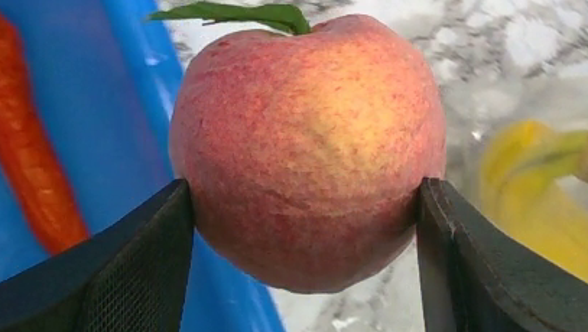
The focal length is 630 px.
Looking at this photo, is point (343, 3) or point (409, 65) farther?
point (343, 3)

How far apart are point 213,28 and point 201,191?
250mm

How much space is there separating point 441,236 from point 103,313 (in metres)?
0.059

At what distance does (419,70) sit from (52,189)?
210 millimetres

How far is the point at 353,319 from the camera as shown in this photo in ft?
1.270

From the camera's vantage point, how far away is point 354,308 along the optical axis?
389 mm

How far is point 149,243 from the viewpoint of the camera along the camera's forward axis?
0.111 metres

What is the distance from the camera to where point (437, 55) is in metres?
0.447

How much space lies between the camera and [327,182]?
5.04 inches

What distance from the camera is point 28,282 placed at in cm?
9.0

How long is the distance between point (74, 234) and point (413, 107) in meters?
0.214

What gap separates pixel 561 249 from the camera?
0.347 metres

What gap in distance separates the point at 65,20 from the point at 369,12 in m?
0.229

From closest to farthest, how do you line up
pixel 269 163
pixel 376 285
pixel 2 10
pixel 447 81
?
1. pixel 269 163
2. pixel 2 10
3. pixel 376 285
4. pixel 447 81

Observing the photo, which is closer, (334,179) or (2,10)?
(334,179)

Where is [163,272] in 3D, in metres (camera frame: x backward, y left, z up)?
(-0.119, 0.024, -0.019)

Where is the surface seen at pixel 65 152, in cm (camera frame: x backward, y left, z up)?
(-30.0, 10.6, 0.7)

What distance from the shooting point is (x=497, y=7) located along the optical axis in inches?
19.03

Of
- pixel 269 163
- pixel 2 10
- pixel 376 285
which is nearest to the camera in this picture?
pixel 269 163

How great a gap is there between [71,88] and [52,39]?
0.073ft

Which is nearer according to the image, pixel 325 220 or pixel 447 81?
pixel 325 220

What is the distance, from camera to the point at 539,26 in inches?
19.81

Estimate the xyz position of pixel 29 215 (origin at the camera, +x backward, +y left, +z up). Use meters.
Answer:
(-0.297, 0.120, -0.022)
